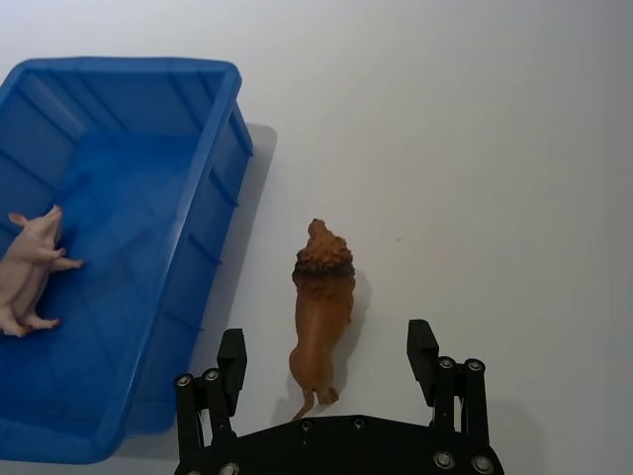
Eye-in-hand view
Query: Along the camera's viewing axis, how much farther is the box at (213, 208) than the brown lion doll at (321, 297)? Tell me briefly.
Result: Roughly 0.060 m farther from the camera.
Query: ok so the spot at pixel (416, 273) and the spot at pixel (56, 127), which one is further away from the camera in this shot
Tell me briefly.
Result: The spot at pixel (56, 127) is the more distant one.
Query: Is the spot at pixel (142, 384) more distant from the camera than 0.094 m?
Result: Yes.
